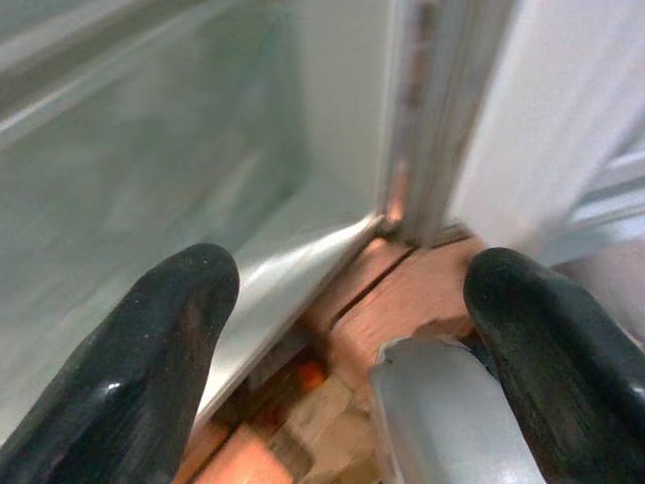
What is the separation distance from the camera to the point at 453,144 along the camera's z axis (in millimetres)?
317

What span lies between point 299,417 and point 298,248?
289 mm

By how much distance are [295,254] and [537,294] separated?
335mm

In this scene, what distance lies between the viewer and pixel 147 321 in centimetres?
6.3

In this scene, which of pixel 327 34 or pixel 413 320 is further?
pixel 413 320

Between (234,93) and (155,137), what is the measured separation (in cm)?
7.1

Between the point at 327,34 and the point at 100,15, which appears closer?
the point at 100,15

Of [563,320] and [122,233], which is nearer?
[563,320]

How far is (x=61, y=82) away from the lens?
0.638 ft

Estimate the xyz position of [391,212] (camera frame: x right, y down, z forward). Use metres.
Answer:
(0.069, -0.033, 0.431)

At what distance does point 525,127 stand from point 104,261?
1.036 ft

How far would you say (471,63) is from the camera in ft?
0.835

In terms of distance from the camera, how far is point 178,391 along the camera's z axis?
0.069 meters

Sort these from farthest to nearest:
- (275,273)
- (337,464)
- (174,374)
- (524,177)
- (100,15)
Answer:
(337,464) → (275,273) → (524,177) → (100,15) → (174,374)

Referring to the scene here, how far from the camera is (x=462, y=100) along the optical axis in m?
0.280

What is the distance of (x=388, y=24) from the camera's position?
0.875 ft

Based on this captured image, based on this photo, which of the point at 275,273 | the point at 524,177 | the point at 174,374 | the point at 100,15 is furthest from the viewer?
the point at 275,273

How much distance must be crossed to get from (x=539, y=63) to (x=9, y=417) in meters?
0.451

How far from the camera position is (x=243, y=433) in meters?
0.518

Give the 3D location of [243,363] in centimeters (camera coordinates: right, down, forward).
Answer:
(-7.3, 10.5, 35.3)

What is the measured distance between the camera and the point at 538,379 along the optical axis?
7.2cm

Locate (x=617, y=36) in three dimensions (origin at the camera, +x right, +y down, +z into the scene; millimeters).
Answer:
(138, -98, 190)

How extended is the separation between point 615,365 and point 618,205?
26.5 cm
